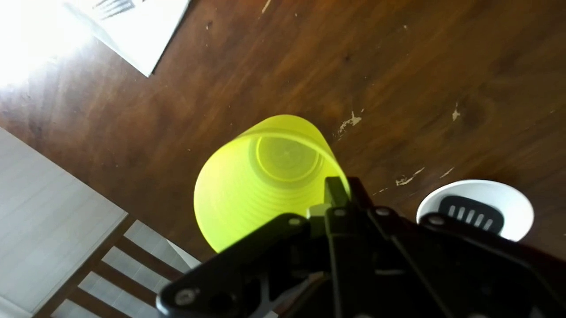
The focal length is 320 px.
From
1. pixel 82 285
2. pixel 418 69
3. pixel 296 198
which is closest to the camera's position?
pixel 296 198

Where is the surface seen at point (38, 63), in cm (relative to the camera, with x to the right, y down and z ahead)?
(-39.1, -15.5, 51.5)

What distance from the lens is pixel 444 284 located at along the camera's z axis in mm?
81

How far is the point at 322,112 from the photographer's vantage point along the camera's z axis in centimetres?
43.1

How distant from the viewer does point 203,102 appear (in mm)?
474

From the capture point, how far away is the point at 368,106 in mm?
409

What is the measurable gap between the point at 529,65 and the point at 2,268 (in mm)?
1445

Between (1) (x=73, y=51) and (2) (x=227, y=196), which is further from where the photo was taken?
(1) (x=73, y=51)

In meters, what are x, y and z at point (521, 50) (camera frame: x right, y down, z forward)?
(0.241, -0.113, 0.332)

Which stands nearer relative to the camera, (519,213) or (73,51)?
(519,213)

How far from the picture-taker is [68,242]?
3.917 feet

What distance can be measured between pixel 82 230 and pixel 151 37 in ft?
3.54

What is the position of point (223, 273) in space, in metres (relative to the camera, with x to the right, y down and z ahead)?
(-0.018, 0.032, 0.093)

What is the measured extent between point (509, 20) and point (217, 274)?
1.224 feet

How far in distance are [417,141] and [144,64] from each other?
390mm

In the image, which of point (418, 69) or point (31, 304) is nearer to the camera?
point (418, 69)

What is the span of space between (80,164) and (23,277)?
29.66 inches

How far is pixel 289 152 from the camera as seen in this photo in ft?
0.77

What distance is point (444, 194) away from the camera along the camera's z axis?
439 mm

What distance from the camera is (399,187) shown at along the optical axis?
468mm

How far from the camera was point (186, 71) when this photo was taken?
451 millimetres

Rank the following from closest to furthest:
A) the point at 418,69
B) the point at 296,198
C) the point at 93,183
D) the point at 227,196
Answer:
1. the point at 227,196
2. the point at 296,198
3. the point at 418,69
4. the point at 93,183

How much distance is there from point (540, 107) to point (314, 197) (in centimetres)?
30.9
